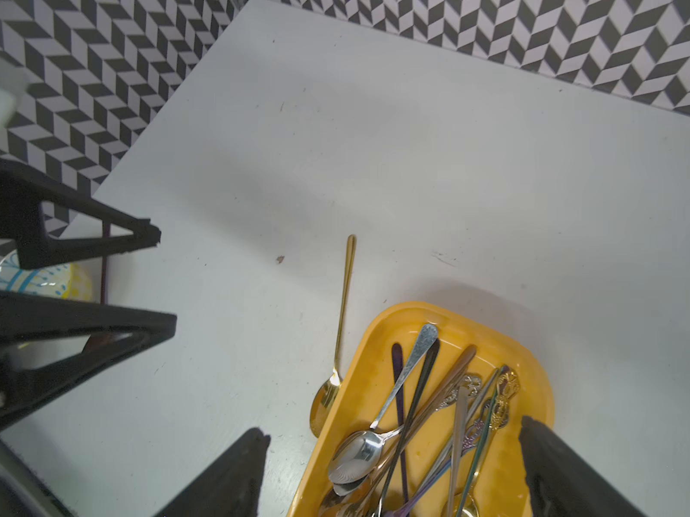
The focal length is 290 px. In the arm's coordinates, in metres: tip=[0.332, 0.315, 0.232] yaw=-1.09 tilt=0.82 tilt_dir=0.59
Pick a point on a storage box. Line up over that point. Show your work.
Storage box: pixel (536, 371)
Spot straight below the gripper: (399, 400)
Error right in the picture ≈ 0.111 m
Error up in the picture ≈ 0.025 m
Picture right, in the arm's axes = (cos(yaw), sin(yaw)) = (cos(-1.09), sin(-1.09)) = (0.462, -0.887)
Picture up, in the arm's axes = (-sin(yaw), cos(yaw)) = (0.887, 0.462)
Move = error right * picture right + error up * picture up = 0.111 * (0.462, -0.887) + 0.025 * (0.887, 0.462) = (0.073, -0.087) m
Goal = tip + move = (0.332, 0.315) + (0.073, -0.087) = (0.405, 0.228) m
Length of the move = sqrt(0.073^2 + (-0.087)^2) = 0.114 m
Lined up already (within 0.02 m)? 0.114 >= 0.02, so no
